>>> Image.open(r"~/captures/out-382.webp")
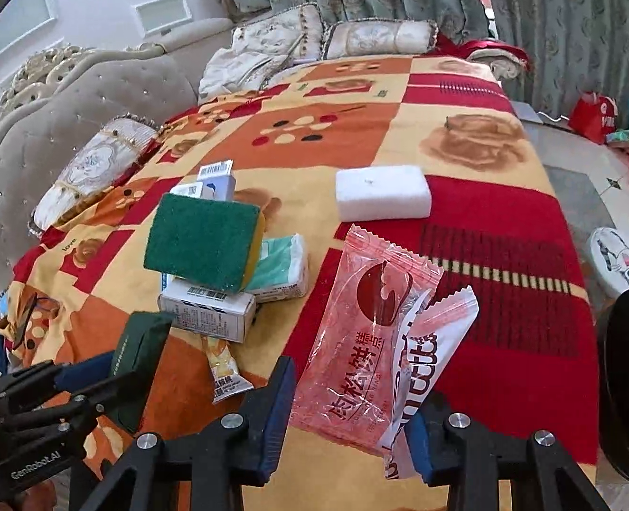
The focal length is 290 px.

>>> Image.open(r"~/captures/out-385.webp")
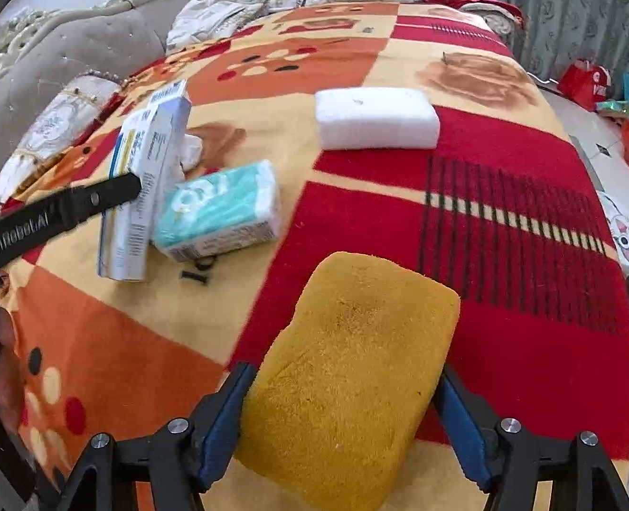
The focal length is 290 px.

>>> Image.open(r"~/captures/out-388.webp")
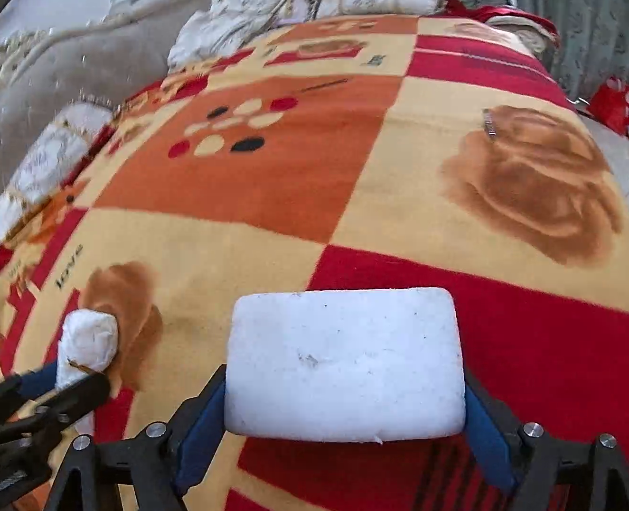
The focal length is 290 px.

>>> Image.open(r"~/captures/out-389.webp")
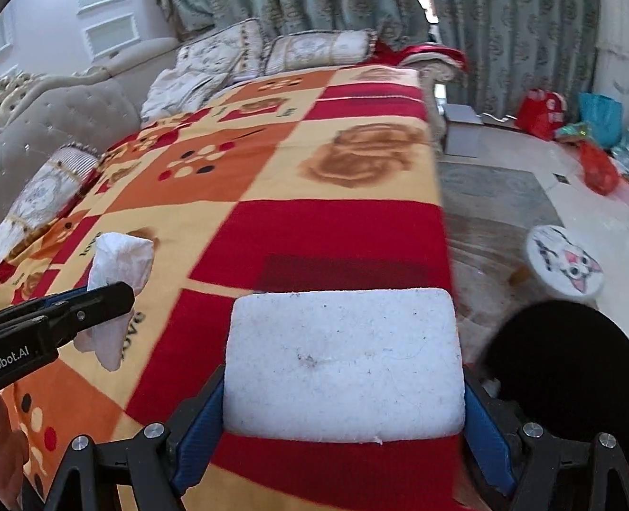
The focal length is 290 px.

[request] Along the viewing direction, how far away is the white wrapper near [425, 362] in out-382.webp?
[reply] 3.2 inches
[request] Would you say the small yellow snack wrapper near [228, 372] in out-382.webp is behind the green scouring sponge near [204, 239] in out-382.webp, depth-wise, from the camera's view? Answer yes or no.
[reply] No
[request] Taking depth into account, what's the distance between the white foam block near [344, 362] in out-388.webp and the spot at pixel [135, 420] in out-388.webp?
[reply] 5.3 inches
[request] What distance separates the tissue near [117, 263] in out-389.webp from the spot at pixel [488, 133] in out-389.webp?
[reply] 75.6 inches
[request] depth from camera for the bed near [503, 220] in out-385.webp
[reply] 6.1 inches
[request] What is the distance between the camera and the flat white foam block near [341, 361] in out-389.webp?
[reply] 3.7 inches
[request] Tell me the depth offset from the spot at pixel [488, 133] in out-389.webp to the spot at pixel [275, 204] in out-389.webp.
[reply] -44.7 inches
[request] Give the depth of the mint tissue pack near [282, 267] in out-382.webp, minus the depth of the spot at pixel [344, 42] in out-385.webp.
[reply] -6.1 inches
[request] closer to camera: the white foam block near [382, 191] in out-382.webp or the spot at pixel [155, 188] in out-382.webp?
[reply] The white foam block near [382, 191] in out-382.webp
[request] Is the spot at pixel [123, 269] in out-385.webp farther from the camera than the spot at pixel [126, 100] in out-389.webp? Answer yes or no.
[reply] No
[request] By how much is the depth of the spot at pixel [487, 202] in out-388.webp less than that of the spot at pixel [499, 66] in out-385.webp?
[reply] 5.1 inches
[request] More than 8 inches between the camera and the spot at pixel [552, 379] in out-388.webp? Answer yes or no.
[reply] No
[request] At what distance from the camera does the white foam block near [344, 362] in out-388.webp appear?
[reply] 3.7 inches
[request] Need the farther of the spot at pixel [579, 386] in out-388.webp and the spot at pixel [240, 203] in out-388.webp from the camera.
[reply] The spot at pixel [240, 203] in out-388.webp
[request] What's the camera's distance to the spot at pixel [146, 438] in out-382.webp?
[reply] 2.4 inches
